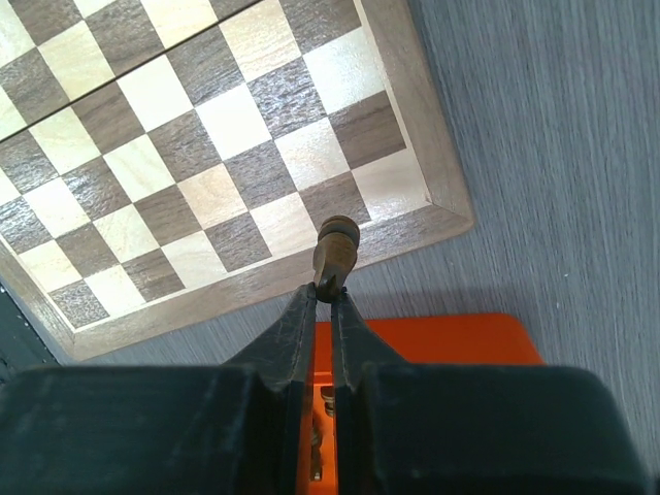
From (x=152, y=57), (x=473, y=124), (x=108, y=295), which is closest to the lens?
(x=152, y=57)

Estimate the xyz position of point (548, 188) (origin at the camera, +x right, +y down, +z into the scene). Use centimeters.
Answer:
(12.3, -3.3, 22.7)

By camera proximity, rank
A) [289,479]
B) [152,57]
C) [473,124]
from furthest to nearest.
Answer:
[473,124] > [152,57] > [289,479]

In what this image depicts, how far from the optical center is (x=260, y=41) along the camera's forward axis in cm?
18.8

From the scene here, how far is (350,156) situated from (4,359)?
0.329 meters

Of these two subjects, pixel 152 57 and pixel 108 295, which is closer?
pixel 152 57

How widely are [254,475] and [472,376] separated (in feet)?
0.109

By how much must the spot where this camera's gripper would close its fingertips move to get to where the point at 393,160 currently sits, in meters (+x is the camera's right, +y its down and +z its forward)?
(0.034, -0.062, 0.056)

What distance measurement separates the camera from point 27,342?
314 millimetres

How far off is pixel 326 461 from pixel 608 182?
0.936 ft

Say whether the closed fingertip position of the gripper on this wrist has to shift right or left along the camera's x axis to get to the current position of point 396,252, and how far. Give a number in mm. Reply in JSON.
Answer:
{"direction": "right", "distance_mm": 39}

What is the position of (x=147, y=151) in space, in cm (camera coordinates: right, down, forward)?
(-9.8, -5.1, 21.5)

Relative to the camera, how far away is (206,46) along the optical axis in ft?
0.628

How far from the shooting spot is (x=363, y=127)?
200mm

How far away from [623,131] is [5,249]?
0.366 meters

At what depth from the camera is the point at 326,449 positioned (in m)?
0.323

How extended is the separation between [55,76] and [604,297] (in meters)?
0.338

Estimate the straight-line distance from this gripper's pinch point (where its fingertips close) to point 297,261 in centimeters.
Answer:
8.7

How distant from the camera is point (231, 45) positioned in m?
0.190

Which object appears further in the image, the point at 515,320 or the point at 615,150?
the point at 515,320

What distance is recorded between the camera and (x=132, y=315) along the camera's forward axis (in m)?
0.262

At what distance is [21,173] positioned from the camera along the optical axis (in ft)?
0.747

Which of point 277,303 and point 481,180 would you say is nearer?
point 481,180

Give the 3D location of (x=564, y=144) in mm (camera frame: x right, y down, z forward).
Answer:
(126, -55, 217)

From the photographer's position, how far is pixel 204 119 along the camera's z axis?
0.205 m

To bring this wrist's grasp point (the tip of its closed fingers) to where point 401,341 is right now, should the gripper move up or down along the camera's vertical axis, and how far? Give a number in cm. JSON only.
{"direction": "down", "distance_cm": 4.0}

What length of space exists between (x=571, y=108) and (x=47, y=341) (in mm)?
390
